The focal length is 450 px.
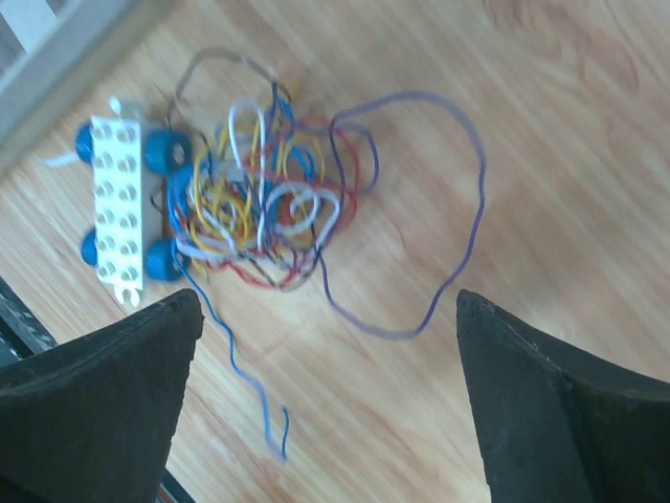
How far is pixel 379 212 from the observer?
0.24 metres

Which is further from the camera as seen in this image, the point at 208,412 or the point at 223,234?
the point at 208,412

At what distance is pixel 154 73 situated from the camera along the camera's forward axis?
0.863ft

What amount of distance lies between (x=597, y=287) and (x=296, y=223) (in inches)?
6.31

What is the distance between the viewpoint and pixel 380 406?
0.27 m

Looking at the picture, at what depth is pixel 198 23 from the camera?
24.8 centimetres

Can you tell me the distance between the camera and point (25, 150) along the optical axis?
0.30 meters

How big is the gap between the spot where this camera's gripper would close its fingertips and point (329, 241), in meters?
0.11

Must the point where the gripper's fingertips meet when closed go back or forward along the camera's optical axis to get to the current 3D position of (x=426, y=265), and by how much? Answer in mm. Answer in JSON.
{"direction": "forward", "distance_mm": 93}

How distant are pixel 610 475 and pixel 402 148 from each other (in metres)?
0.19

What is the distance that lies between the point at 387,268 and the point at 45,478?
194 millimetres

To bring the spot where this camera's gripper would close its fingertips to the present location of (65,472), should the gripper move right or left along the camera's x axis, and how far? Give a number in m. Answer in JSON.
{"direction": "left", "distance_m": 0.043}

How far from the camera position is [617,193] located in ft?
0.68

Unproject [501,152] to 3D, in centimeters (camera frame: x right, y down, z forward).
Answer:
(8.2, -4.9, 21.9)

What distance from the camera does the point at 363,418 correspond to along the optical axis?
10.87 inches

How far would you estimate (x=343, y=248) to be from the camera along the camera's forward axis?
0.25m

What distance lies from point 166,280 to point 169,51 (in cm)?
13.2

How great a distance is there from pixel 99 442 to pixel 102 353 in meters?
0.02

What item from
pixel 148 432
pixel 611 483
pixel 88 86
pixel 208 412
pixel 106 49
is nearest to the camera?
pixel 611 483

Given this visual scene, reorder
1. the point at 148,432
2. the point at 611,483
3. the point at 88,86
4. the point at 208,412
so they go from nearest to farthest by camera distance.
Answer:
the point at 611,483 → the point at 148,432 → the point at 88,86 → the point at 208,412

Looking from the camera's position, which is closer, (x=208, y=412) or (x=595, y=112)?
(x=595, y=112)

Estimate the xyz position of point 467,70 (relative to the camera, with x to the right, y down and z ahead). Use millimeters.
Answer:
(64, -87, 215)

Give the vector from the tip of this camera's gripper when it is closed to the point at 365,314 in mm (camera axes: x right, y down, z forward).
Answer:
(22, 19, 110)

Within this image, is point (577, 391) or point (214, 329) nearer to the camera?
point (577, 391)

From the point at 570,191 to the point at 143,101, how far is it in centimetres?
24.3

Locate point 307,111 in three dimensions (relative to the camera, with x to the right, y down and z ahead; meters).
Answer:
(-0.015, -0.075, 0.242)

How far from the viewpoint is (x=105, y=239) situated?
26.1 cm
